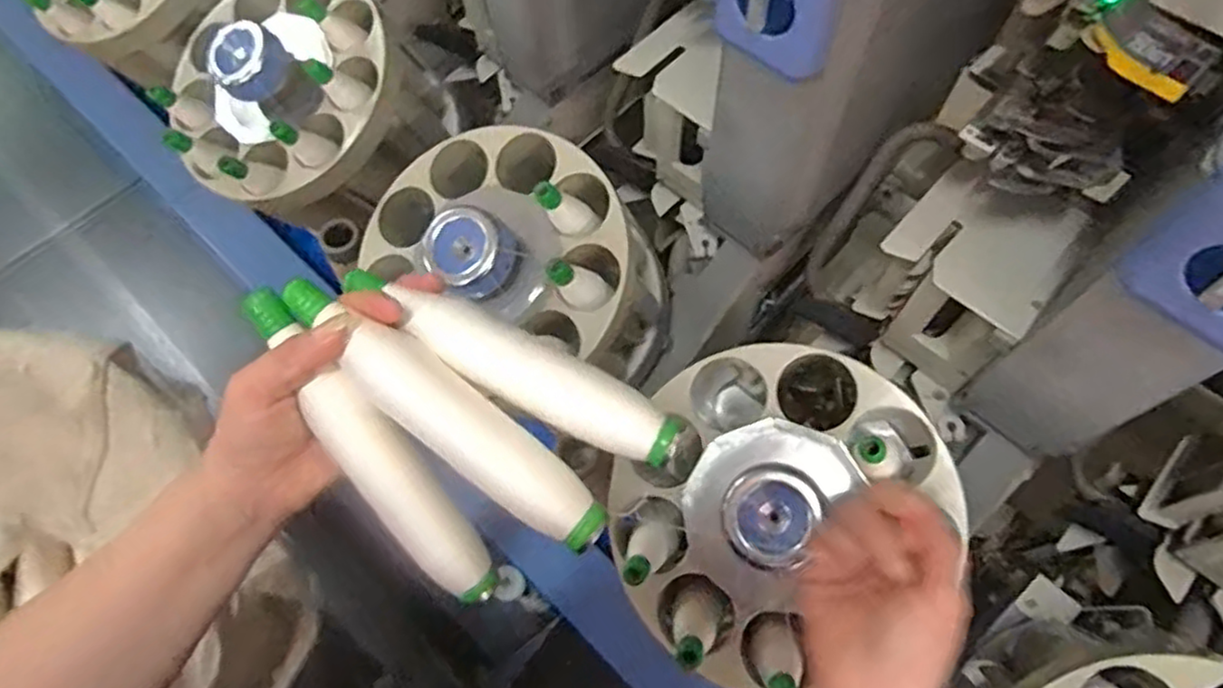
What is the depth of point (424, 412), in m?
0.35
